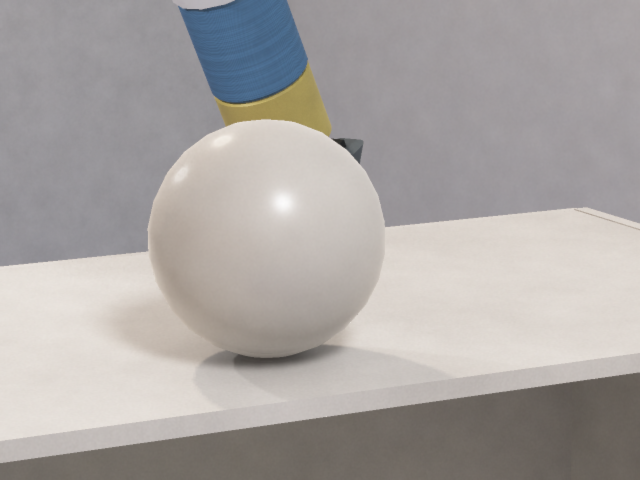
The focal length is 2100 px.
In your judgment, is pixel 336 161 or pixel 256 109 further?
pixel 256 109

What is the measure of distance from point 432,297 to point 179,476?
0.464 feet

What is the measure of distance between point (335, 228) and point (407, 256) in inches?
6.47

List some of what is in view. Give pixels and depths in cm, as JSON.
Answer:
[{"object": "ball", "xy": [266, 238], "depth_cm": 55.5}]

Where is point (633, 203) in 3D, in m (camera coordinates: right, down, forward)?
(0.530, -0.062, 3.544)

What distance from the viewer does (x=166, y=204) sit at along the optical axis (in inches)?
22.48

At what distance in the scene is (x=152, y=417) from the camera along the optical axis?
53.4 centimetres

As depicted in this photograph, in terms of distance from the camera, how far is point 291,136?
571 millimetres

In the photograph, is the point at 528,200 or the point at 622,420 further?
the point at 528,200

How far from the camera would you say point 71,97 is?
4.053 metres

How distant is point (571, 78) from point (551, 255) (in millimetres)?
2943

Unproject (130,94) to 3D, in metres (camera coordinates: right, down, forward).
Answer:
(-0.374, -0.287, 4.130)

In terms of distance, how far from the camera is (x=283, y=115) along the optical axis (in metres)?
1.326

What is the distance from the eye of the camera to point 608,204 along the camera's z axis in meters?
3.594

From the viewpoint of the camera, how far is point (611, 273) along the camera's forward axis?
2.275 ft

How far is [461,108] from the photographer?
3.885m

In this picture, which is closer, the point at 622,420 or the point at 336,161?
the point at 336,161

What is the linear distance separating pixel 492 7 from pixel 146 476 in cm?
309.4
